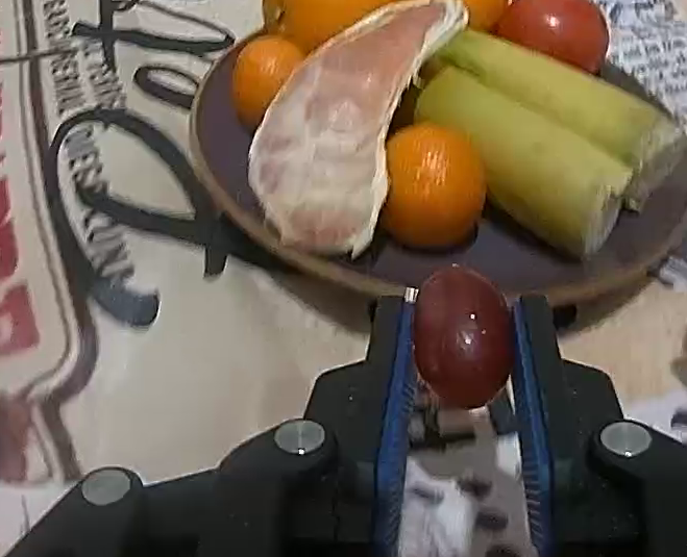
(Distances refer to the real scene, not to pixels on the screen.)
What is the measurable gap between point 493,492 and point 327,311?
76mm

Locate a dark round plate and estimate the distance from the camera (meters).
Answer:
(659,210), 0.203 meters

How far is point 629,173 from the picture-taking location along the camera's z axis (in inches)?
6.89

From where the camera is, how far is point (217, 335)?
0.196 metres

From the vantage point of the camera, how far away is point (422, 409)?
18.9 cm

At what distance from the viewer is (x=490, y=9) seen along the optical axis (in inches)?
9.94

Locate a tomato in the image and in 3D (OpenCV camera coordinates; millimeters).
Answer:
[554,28], at (86, -103, 241)

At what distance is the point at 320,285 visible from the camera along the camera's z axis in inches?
8.29

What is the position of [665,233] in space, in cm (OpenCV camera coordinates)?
(10.6, -1.2, 19.4)

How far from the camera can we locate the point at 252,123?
225 millimetres

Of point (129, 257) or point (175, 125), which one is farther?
point (175, 125)

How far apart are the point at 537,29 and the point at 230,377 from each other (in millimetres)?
183

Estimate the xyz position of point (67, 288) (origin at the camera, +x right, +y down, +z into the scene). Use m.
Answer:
(-0.093, 0.007, 0.201)

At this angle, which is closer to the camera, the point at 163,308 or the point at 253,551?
the point at 253,551

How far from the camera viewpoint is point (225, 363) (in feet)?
0.631

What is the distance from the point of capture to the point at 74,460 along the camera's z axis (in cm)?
17.9

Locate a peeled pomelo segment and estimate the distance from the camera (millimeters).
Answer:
(339,128), 187 millimeters

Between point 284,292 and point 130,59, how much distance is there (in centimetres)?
14.9

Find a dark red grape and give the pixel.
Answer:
[462,336]

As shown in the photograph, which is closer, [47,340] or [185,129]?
[47,340]

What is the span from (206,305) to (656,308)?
0.491ft
